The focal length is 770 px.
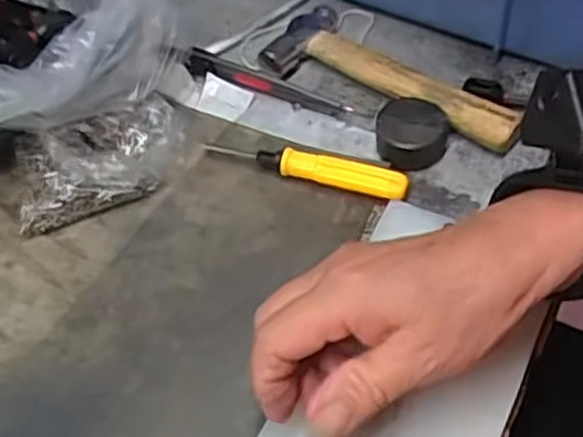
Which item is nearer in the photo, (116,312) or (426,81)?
(116,312)

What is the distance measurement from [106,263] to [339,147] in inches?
5.71

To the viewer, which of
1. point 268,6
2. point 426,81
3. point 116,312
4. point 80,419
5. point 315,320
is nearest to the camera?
point 315,320

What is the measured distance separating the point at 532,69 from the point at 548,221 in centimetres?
20.2

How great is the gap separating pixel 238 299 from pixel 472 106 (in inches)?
6.70

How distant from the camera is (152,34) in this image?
42.8cm

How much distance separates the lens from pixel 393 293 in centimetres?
27.9

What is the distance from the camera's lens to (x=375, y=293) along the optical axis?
280mm

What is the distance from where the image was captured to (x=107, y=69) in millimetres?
403

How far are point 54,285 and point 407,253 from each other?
19.8cm

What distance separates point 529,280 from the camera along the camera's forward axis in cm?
28.3

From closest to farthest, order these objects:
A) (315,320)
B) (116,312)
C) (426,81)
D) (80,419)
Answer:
(315,320)
(80,419)
(116,312)
(426,81)

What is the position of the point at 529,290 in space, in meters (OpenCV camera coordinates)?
(0.088, 0.027, 0.285)

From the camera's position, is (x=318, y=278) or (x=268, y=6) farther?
(x=268, y=6)

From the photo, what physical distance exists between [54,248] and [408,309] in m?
0.215

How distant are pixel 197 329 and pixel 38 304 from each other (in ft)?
0.275

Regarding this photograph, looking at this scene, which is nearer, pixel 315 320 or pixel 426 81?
pixel 315 320

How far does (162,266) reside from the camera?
0.401 meters

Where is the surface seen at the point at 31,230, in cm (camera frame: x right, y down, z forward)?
(-13.9, 0.7, 41.6)

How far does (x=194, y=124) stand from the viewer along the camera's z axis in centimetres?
45.0

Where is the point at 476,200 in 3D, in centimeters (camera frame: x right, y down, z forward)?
(10.0, -0.9, 41.5)

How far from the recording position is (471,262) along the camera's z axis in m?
0.282

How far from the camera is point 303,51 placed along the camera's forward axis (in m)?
0.484
